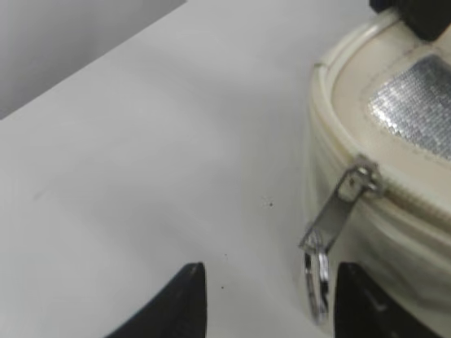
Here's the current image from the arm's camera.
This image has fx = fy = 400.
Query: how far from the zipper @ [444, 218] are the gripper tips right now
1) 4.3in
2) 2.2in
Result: 2
